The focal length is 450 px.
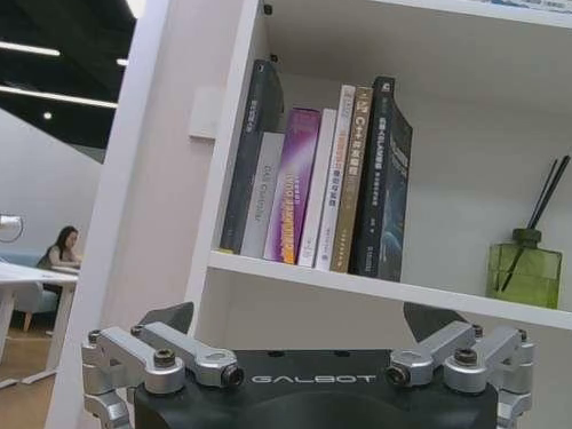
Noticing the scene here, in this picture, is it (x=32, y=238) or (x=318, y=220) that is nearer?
(x=318, y=220)

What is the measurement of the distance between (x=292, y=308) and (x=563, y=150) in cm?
50.0

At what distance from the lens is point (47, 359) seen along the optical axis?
3508 mm

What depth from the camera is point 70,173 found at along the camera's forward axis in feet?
17.82

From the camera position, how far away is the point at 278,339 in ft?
2.31

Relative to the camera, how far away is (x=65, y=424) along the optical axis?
69.7cm

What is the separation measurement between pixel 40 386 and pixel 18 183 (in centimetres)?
246.8

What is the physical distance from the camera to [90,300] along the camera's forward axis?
721 millimetres

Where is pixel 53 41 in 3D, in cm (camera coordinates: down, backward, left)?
(-225.2, -573.6, 303.5)

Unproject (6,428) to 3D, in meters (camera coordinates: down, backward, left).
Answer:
(1.094, -2.269, 1.429)

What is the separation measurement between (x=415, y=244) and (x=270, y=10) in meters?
0.40

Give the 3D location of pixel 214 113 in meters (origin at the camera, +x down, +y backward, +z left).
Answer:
(-0.169, -0.753, 0.121)

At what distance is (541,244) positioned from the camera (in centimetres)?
70.9

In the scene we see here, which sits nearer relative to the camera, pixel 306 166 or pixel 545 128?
pixel 306 166

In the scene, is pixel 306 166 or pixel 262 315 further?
pixel 262 315

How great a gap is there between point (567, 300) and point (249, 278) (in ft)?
1.61

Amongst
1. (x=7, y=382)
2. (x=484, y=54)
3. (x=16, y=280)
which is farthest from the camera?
(x=7, y=382)

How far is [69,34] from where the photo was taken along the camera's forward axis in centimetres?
551.4

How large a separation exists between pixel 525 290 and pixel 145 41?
2.388 feet

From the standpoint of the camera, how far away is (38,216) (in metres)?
4.89

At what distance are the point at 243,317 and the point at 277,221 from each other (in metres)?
0.22

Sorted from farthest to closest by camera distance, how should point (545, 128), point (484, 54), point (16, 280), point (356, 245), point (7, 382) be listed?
1. point (7, 382)
2. point (16, 280)
3. point (545, 128)
4. point (484, 54)
5. point (356, 245)

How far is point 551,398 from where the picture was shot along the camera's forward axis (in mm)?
683
